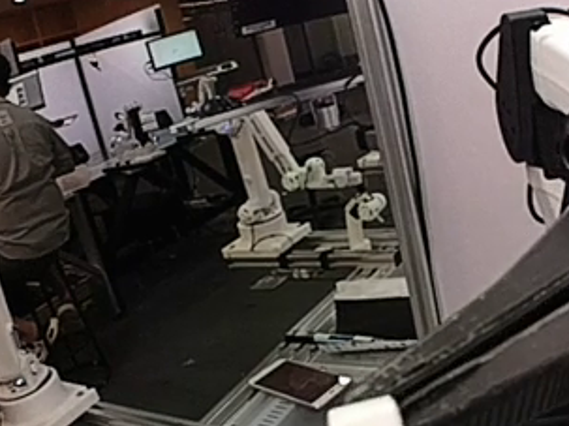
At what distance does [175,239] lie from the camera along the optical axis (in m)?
4.21

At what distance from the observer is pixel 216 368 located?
2549 millimetres

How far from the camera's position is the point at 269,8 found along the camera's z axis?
0.83 m

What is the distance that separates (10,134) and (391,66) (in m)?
2.23

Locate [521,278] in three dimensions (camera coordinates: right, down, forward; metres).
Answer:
(0.039, 0.010, 0.100)

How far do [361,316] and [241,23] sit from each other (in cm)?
47.1

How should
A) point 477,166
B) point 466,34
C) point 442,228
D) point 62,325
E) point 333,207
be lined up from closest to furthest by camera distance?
point 466,34, point 477,166, point 442,228, point 333,207, point 62,325

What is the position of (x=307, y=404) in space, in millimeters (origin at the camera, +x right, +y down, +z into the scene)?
(28, 254, 828)

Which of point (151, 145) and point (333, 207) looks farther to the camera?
point (151, 145)

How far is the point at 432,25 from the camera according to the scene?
2.222 ft

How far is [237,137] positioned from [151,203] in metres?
2.84

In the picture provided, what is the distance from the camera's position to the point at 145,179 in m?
4.03

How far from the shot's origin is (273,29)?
83.9 centimetres

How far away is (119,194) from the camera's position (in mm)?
3861

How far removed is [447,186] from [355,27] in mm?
215

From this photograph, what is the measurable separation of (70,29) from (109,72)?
2.941ft

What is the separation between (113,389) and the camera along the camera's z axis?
2.61m

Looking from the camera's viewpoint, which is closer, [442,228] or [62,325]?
[442,228]

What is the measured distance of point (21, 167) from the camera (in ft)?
8.42

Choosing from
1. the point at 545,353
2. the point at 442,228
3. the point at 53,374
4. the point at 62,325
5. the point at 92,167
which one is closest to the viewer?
the point at 545,353

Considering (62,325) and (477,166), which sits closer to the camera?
(477,166)

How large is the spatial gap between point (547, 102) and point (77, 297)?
9.883 ft

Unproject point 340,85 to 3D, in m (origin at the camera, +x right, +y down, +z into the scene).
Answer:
(0.081, -0.189, 0.937)
